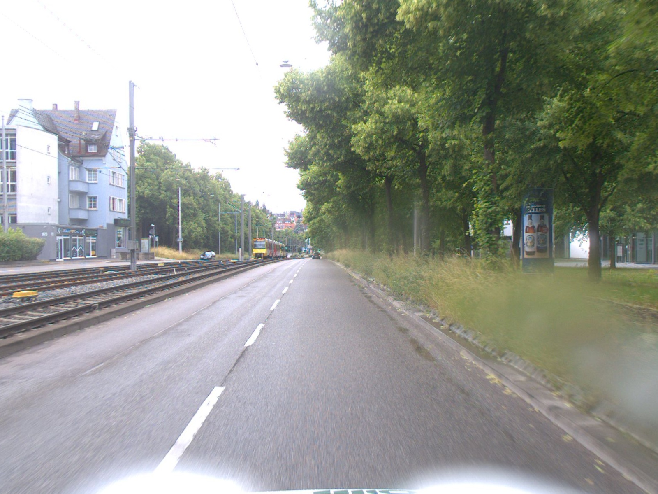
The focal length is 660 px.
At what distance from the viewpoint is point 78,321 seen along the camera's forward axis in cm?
1168

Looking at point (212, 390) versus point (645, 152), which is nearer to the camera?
point (212, 390)

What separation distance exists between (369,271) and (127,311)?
18.1 metres

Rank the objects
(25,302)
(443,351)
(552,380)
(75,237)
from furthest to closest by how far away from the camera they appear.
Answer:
(75,237)
(25,302)
(443,351)
(552,380)

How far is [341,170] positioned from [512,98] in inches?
784

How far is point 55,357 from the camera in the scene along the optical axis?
29.0 ft

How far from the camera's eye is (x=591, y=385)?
19.1ft

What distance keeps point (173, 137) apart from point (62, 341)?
30.8m

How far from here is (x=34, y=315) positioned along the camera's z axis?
46.7ft

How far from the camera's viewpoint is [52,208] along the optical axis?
7067 cm

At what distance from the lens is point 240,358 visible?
8.88m

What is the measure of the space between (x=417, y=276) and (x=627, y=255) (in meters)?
52.6

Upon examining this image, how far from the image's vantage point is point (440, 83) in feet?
48.0

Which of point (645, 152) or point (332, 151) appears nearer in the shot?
point (645, 152)

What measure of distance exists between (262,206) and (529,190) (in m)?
50.9

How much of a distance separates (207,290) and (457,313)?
12067mm

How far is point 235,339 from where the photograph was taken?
10.7 meters

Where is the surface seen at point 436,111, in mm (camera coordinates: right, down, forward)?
(2924, -3500, 18009)

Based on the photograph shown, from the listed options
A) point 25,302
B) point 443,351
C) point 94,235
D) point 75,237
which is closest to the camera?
point 443,351

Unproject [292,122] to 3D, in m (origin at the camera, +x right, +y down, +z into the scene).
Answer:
(-1.28, -4.17, 23.36)

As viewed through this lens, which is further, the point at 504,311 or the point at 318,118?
the point at 318,118

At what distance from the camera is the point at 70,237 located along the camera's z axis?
67.0 metres

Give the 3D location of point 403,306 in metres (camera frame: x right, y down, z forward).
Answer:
(1.69, 1.28, 15.07)
